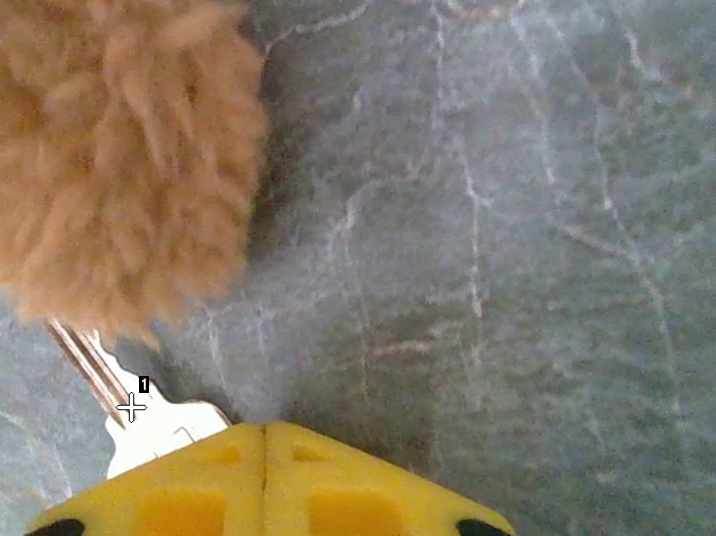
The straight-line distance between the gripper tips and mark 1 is 0.031 meters.
